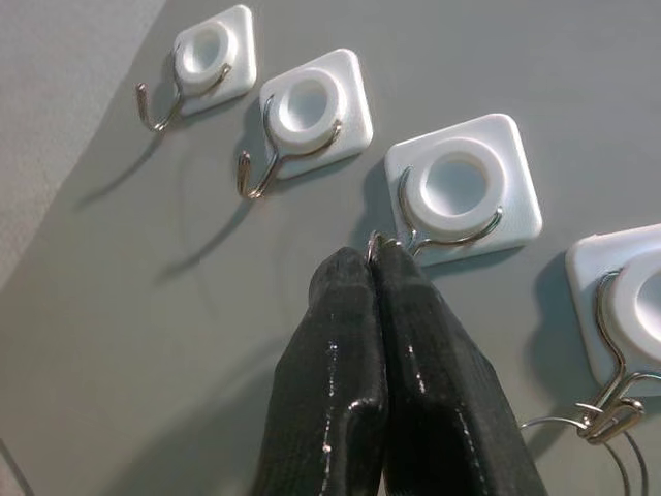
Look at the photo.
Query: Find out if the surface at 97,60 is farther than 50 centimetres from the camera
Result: no
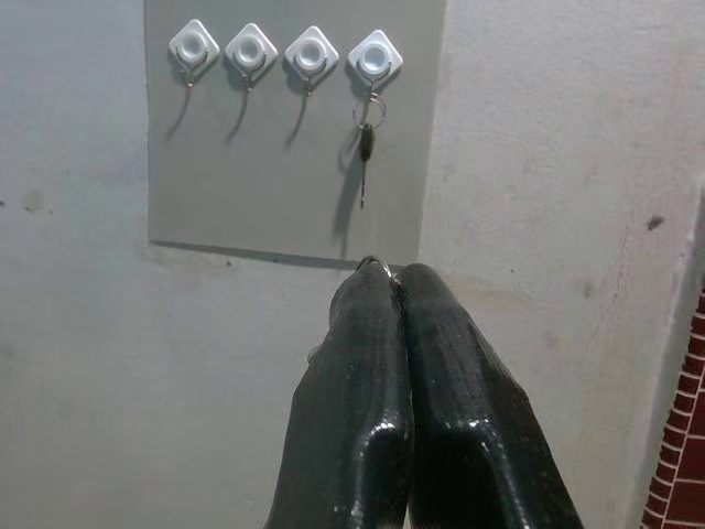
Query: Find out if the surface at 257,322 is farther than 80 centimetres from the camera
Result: no
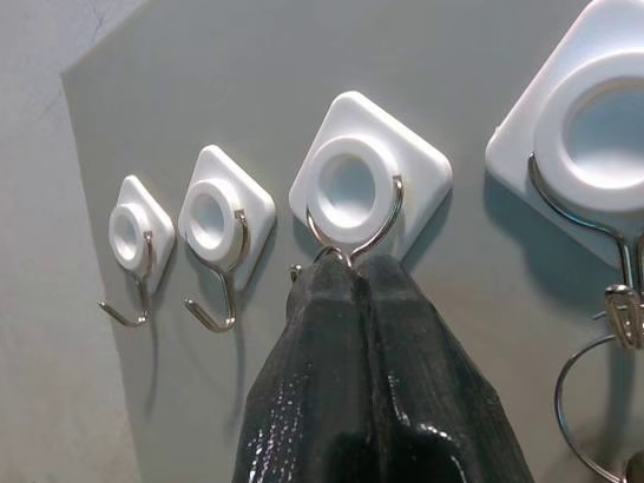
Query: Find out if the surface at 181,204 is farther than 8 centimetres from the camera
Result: yes
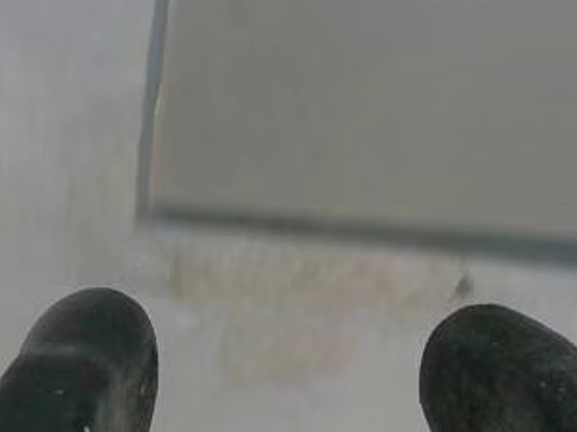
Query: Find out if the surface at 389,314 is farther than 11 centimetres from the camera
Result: yes
